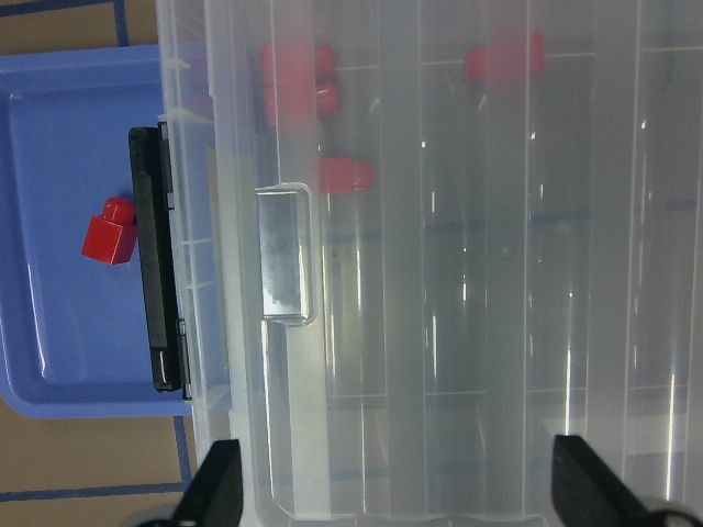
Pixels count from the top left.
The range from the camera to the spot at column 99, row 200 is 48.0 centimetres.
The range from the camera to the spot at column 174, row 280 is 33.8 centimetres.
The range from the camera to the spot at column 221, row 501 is 12.4 centimetres.
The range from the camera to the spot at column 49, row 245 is 48.7 centimetres.
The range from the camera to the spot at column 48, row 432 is 51.2 centimetres.
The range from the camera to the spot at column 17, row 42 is 46.5 centimetres.
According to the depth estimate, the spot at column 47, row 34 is 46.2 centimetres from the camera.
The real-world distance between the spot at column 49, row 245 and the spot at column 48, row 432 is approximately 19.0 centimetres.
